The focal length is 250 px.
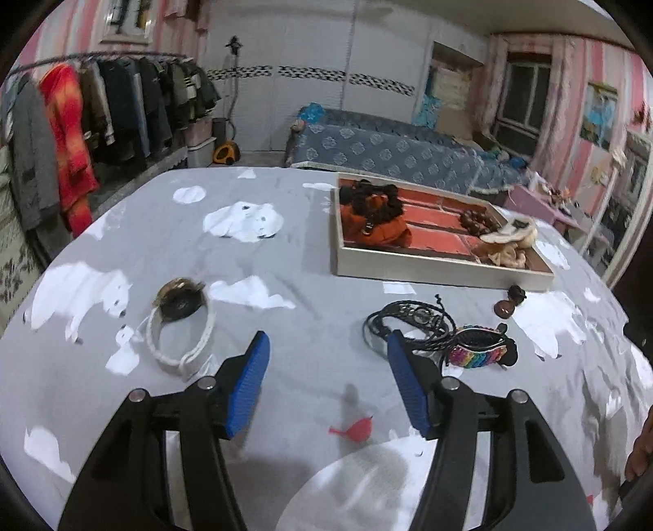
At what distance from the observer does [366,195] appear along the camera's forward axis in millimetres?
300

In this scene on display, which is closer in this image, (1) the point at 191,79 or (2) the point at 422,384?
(2) the point at 422,384

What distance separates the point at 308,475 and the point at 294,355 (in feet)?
0.296

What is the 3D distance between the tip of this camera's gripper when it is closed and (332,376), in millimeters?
58

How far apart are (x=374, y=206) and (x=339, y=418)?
0.765ft

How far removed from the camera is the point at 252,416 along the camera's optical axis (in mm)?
137

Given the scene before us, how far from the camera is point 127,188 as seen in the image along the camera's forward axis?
122.9 centimetres

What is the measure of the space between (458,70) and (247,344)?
4283 millimetres

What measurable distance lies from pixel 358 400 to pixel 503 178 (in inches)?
80.48

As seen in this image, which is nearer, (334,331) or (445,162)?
(334,331)

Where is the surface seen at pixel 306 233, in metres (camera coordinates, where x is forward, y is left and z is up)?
(0.313, 0.025, 0.043)

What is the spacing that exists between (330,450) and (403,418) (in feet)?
0.181

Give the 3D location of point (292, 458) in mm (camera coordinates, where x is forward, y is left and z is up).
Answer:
(119, 21, -115)

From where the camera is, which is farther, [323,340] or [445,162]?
[445,162]

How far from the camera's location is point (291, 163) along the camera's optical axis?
142.0cm

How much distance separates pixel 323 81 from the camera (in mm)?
2613

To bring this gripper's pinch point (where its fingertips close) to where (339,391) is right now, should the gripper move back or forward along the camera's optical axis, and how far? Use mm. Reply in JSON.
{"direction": "forward", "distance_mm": 30}

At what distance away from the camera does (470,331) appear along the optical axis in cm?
19.2

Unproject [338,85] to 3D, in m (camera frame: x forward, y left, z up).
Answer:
(2.651, -0.153, 2.387)

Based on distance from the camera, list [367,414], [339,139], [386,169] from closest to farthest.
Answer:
[367,414], [339,139], [386,169]

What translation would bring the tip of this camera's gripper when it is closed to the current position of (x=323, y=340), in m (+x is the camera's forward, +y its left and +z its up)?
(0.064, 0.002, -0.023)

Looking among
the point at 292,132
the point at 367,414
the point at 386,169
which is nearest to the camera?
the point at 367,414

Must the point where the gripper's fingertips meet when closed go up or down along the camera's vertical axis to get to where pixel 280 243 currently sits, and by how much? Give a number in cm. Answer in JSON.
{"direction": "up", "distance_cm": 6.3}

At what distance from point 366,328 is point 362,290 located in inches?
1.82

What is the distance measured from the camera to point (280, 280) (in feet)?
0.793

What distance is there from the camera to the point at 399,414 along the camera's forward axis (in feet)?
0.487

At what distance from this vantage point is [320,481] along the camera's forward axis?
0.356 ft
